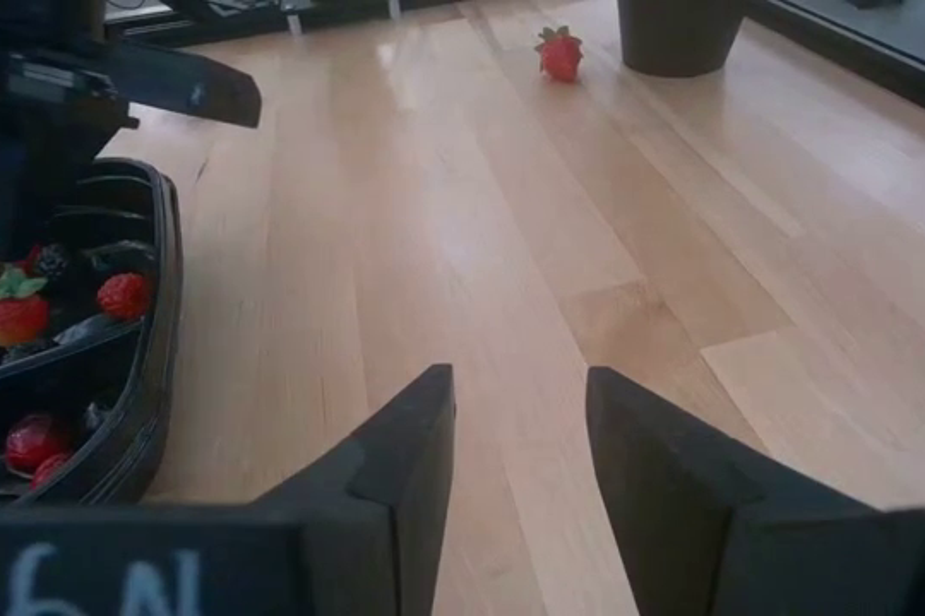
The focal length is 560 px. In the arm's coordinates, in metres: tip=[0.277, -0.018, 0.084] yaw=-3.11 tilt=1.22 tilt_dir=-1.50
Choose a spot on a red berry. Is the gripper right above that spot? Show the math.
Red berry: at (38, 438)
Spot straight below the gripper: (540, 597)
Error right in the image: about -0.173 m
Error up in the image: about 0.047 m
Image right, in the arm's axes = (cos(yaw), sin(yaw)) = (cos(-3.11), sin(-3.11)) = (-1.000, -0.032)
Image up, in the arm's axes = (-sin(yaw), cos(yaw)) = (0.032, -1.000)
Move = error right * image right + error up * image up = -0.173 * (-1.000, -0.032) + 0.047 * (0.032, -1.000) = (0.175, -0.041) m
New position = tip + move = (0.277, -0.018) + (0.175, -0.041) = (0.452, -0.059) m
Length of the move = sqrt(0.175^2 + (-0.041)^2) = 0.180 m
Lined up (within 0.02 m)? 0.180 >= 0.02, so no
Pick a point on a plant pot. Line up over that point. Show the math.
Plant pot: at (677, 33)
Spot straight below the gripper: (540, 597)
Error right in the image: about 0.134 m
Error up in the image: about 0.363 m
Image right, in the arm's axes = (cos(yaw), sin(yaw)) = (cos(-3.11), sin(-3.11)) = (-1.000, -0.032)
Image up, in the arm's axes = (-sin(yaw), cos(yaw)) = (0.032, -1.000)
Move = error right * image right + error up * image up = 0.134 * (-1.000, -0.032) + 0.363 * (0.032, -1.000) = (-0.122, -0.367) m
New position = tip + move = (0.277, -0.018) + (-0.122, -0.367) = (0.155, -0.385) m
Length of the move = sqrt((-0.122)^2 + (-0.367)^2) = 0.387 m
Lined up before the move (within 0.02 m)? 0.387 >= 0.02, so no
